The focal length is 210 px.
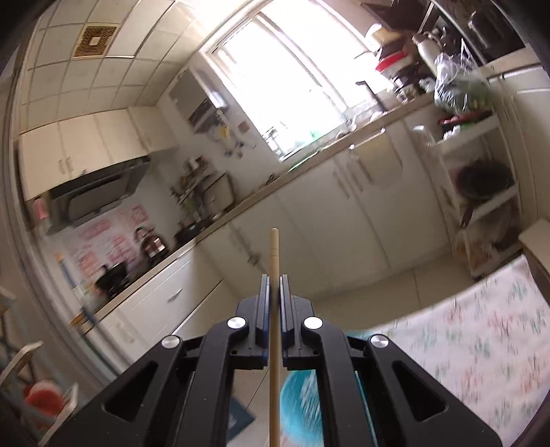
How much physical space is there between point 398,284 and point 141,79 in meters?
2.524

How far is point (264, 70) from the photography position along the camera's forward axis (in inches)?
54.05

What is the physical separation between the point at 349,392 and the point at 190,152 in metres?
2.138

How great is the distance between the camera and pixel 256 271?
142.3 cm

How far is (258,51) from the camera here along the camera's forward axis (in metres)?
1.311

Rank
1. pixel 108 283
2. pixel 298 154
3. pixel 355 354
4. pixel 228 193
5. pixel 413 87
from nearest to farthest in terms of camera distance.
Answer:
1. pixel 355 354
2. pixel 413 87
3. pixel 108 283
4. pixel 298 154
5. pixel 228 193

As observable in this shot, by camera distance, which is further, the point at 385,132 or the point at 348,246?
the point at 348,246

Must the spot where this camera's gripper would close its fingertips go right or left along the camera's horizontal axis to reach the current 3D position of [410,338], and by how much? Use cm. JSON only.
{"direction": "right", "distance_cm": 24.3}

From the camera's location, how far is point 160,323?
41.59 inches

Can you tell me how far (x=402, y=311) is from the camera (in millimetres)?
815

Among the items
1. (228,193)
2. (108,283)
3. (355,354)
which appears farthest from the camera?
(228,193)

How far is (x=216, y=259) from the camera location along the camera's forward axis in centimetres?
152.5

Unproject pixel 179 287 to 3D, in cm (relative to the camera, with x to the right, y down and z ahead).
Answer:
(-63.8, 38.1, 127.2)

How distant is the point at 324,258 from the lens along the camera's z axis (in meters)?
1.188

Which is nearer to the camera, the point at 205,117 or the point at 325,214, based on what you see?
the point at 325,214

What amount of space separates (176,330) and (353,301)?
1091mm

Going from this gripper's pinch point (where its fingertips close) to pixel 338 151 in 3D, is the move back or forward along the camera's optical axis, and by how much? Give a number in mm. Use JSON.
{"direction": "forward", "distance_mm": 779}

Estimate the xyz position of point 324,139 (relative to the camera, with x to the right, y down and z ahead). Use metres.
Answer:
(0.357, -0.666, 1.414)

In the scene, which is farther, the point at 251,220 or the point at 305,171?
the point at 251,220

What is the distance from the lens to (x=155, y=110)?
1717 millimetres

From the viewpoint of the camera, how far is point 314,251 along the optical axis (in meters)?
1.194

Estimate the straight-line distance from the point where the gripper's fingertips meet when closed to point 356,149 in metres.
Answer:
0.784

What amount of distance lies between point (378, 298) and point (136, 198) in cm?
215.4

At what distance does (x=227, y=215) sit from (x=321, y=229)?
0.586m

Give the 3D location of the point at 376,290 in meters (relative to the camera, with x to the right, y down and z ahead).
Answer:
(0.571, 0.338, 1.064)

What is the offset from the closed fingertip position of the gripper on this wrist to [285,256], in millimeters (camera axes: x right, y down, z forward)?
(59, 121, 1154)

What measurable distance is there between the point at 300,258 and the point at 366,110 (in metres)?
1.107
